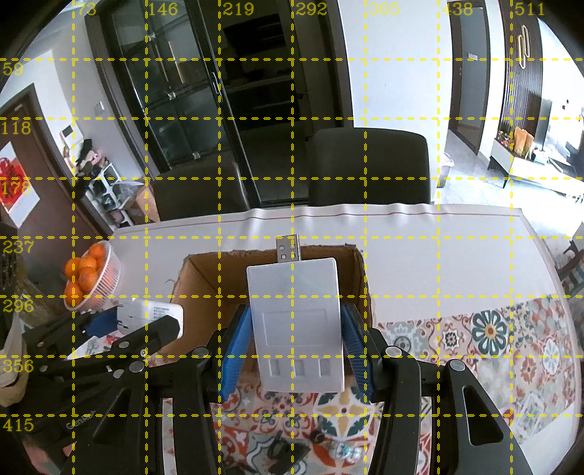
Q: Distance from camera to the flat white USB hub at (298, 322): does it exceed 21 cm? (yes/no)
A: no
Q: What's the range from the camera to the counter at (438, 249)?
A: 41 cm
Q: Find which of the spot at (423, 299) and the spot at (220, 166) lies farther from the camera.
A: the spot at (220, 166)
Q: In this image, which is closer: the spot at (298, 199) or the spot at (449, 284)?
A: the spot at (449, 284)
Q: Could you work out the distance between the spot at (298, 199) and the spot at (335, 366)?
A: 171 cm
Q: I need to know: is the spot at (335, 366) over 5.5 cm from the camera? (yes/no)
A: yes
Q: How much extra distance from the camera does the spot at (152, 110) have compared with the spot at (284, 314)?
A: 102 cm
